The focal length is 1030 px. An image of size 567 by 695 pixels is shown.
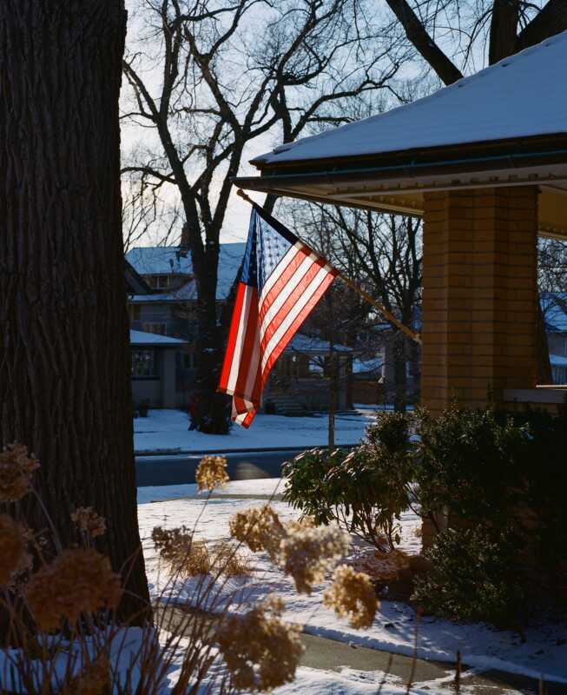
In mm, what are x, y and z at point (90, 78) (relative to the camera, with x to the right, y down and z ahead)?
(-1151, -1604, 6148)

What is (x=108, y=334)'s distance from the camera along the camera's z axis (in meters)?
6.20

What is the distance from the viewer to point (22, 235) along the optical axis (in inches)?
232

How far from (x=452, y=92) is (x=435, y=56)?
10211 millimetres

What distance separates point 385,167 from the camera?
27.0 ft

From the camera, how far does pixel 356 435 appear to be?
40.8 m

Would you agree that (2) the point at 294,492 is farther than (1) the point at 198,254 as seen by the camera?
No

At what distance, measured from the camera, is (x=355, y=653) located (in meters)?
6.87

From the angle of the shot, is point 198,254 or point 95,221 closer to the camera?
point 95,221

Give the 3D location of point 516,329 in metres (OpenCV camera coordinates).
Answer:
(2.01, -0.15, 8.90)

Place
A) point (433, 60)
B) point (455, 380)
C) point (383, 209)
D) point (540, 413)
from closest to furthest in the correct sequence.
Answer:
point (540, 413), point (455, 380), point (383, 209), point (433, 60)

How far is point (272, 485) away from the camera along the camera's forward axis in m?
19.9

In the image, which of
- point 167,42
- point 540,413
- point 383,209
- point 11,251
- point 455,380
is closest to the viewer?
point 11,251

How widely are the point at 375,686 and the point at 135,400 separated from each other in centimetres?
4092

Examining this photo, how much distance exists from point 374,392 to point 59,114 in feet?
178

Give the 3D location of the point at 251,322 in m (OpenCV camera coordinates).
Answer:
(-0.28, -0.21, 8.83)

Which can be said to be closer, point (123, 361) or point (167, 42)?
point (123, 361)

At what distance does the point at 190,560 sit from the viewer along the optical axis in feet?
28.9

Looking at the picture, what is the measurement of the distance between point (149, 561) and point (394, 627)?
131 inches

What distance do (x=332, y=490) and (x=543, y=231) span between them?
14.7ft

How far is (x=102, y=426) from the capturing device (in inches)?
241

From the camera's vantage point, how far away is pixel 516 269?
8891 mm

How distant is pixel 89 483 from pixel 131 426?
49 centimetres
